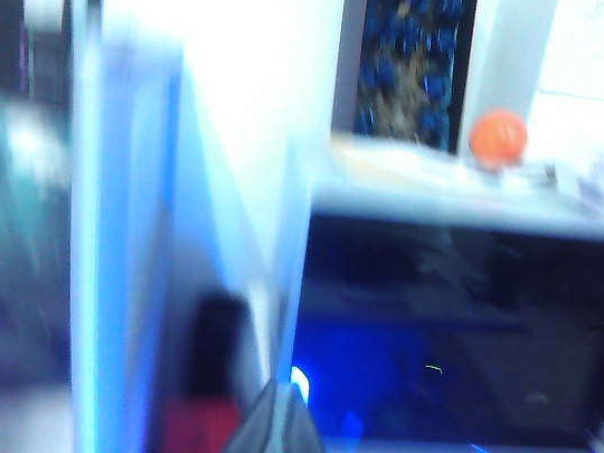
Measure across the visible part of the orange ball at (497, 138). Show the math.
Physical span ≈ 7.1 cm
Endpoints: (473, 129), (524, 149)
Span in pixels = √((524 - 473)² + (149 - 129)²) = 55 px
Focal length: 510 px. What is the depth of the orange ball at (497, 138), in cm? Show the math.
Distance = focal length · physical span / span in pixels = 510 · 7.1 / 55 = 65.8 cm
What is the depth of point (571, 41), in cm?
87.6
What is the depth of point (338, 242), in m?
0.456
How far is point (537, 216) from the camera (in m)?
0.457
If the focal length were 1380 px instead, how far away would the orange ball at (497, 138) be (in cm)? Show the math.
Distance = focal length · physical span / span in pixels = 1380 · 7.1 / 55 = 178.1 cm
